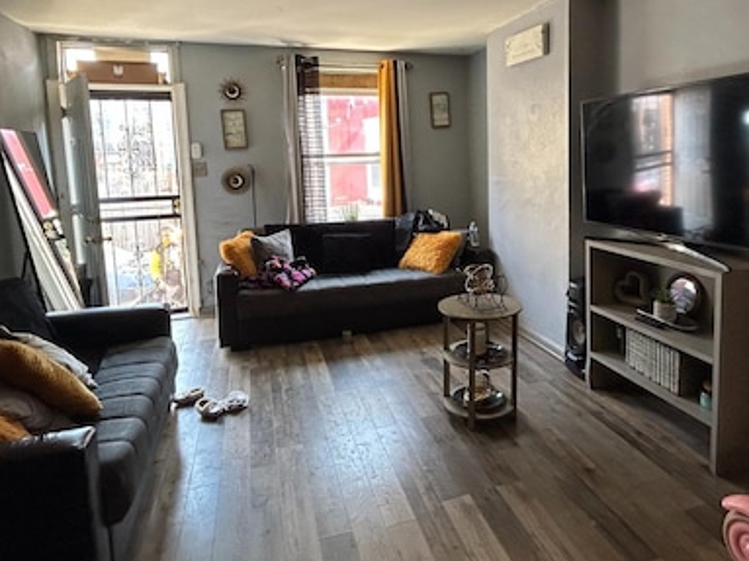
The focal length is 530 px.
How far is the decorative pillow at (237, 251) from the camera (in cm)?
380.1
